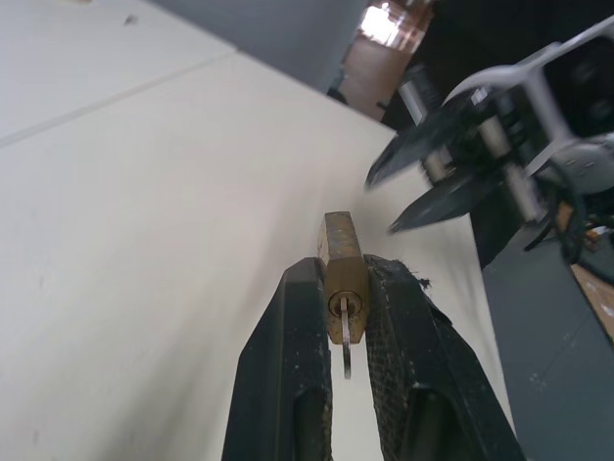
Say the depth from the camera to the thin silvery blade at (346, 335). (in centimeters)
8.9 cm
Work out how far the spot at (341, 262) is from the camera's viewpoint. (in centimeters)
9.0 cm
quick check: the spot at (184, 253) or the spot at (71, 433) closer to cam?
the spot at (71, 433)
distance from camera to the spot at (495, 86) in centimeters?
18.9 cm
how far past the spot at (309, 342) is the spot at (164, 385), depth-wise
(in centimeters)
11.4 cm
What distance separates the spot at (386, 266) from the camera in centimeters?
8.8 cm
